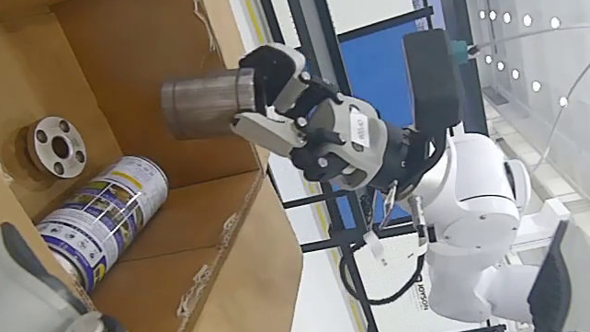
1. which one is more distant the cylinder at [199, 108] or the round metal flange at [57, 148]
the round metal flange
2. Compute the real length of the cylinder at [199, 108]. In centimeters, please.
approx. 7.3cm
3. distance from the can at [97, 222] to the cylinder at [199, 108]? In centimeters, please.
approx. 12.9cm
